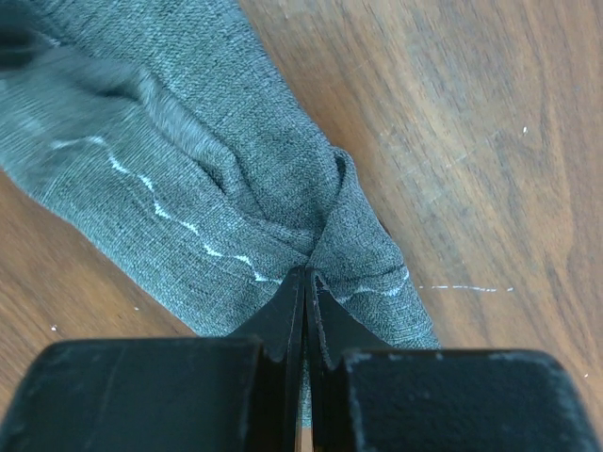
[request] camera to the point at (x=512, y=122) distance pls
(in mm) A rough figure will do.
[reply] 131
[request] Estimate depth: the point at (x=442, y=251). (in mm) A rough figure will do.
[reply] 152
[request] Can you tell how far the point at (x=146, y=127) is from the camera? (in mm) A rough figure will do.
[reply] 129
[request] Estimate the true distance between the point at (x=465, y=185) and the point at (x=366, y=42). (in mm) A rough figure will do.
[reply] 63
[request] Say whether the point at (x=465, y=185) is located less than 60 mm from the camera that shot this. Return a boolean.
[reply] false
